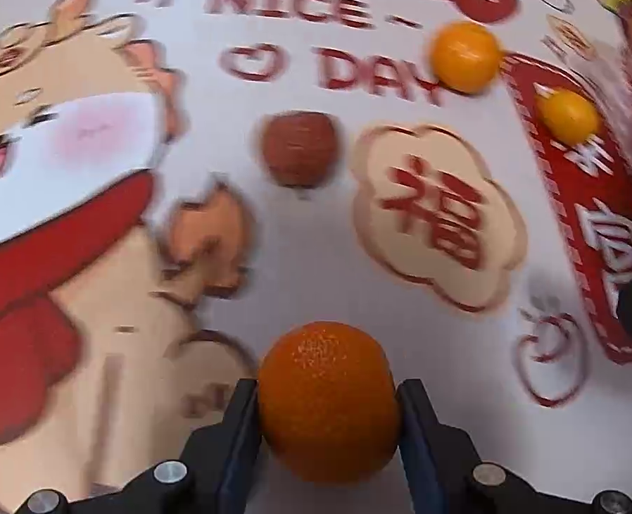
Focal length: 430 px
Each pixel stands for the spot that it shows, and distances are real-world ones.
**Question:** What is the Euclidean distance between the spot at (55, 27) and the spot at (538, 134)?
**Answer:** Roughly 27.8 centimetres in a straight line.

**Question:** From where this photo was taken, how far away is the spot at (310, 48)?
**Answer:** Roughly 20.5 centimetres.

**Question:** What's the distance from my viewpoint to the spot at (55, 27)?
**Answer:** The camera is 18.4 centimetres from the spot at (55, 27).

**Question:** 10 centimetres: is the spot at (538, 134) farther than that from the camera?
**Answer:** Yes

